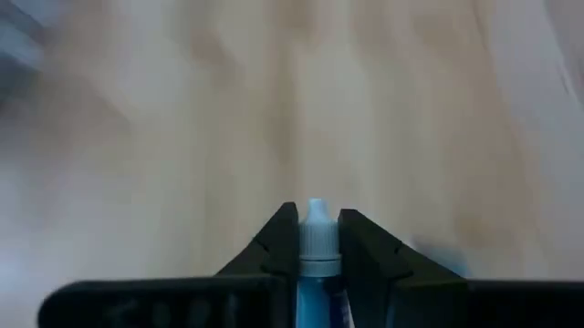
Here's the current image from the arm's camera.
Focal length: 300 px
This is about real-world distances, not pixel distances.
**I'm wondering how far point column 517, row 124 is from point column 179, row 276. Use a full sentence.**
The distance separating point column 179, row 276 and point column 517, row 124 is roughly 0.205 m.

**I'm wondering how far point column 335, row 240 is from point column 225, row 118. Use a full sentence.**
The distance separating point column 225, row 118 and point column 335, row 240 is roughly 0.119 m.

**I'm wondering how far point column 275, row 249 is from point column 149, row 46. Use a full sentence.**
The distance separating point column 149, row 46 and point column 275, row 249 is roughly 0.200 m.

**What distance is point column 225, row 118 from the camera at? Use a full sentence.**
The depth of point column 225, row 118 is 0.183 m.

